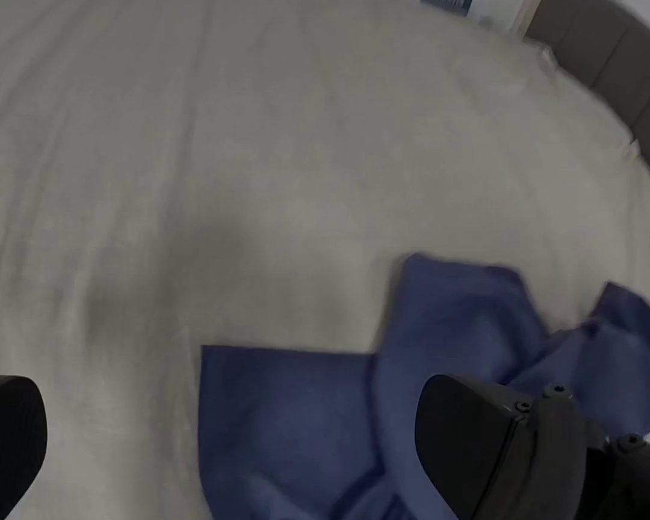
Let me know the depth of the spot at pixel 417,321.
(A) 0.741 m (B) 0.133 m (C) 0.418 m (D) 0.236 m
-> (D)
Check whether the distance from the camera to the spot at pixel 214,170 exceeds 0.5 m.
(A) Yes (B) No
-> (B)
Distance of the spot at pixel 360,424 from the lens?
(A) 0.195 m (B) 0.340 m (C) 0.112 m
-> (A)
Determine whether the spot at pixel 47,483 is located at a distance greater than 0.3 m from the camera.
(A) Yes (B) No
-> (B)
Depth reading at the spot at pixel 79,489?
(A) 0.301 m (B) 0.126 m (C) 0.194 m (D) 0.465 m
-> (B)
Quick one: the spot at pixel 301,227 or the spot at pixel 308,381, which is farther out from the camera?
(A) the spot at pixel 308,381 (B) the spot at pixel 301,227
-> (B)
